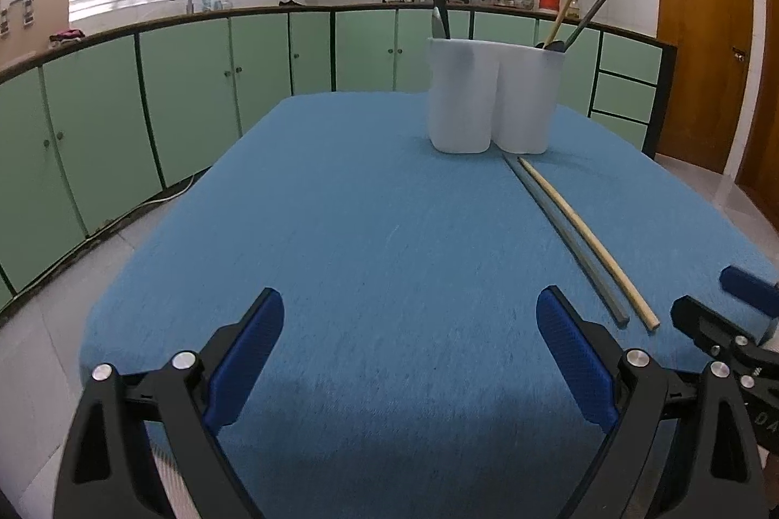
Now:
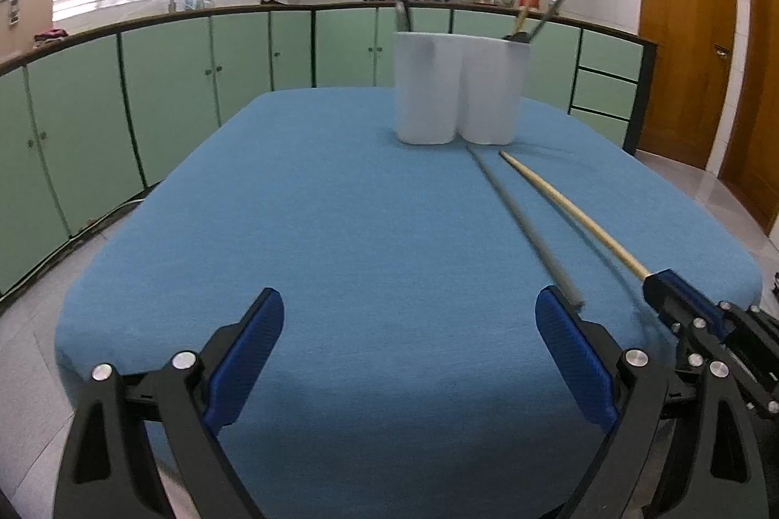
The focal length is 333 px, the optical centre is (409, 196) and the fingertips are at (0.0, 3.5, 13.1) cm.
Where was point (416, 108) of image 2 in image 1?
[451, 116]
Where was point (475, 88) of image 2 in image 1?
[511, 96]
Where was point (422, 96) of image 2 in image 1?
[458, 104]
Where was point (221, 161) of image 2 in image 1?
[251, 168]
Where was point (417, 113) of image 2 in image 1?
[452, 121]
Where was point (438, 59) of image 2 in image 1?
[475, 67]
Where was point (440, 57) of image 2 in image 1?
[477, 64]
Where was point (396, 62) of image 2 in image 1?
[431, 69]
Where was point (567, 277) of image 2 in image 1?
[607, 293]
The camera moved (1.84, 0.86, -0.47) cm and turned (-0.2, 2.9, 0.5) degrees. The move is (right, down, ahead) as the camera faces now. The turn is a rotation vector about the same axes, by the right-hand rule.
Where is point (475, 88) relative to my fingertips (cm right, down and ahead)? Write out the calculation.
Match in image 1: (511, 96)
Lens distortion: too large to triangulate
Depth by eye ≈ 34.2 cm
Right of the camera ≈ 7.1 cm
Down from the camera ≈ -11.7 cm
Offset = (right, down, depth) - fingertips = (7.1, -11.7, 34.2) - (0.0, 3.5, 13.1) = (7.1, -15.2, 21.1) cm
Between the fingers? no
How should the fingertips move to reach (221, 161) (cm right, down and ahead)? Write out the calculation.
Match in image 1: (251, 168)
Lens distortion: too large to triangulate
Depth by eye ≈ 30.3 cm
Right of the camera ≈ -19.4 cm
Down from the camera ≈ -3.6 cm
Offset = (right, down, depth) - fingertips = (-19.4, -3.6, 30.3) - (0.0, 3.5, 13.1) = (-19.4, -7.1, 17.2) cm
Between the fingers? no
